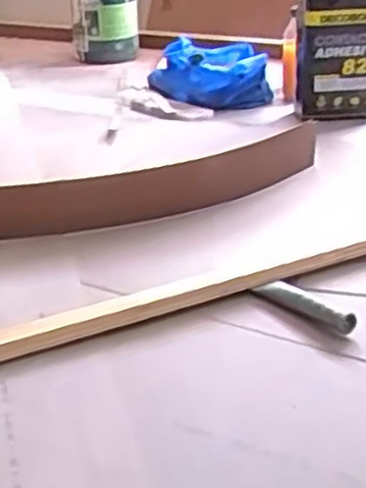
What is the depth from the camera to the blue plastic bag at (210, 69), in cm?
169.3
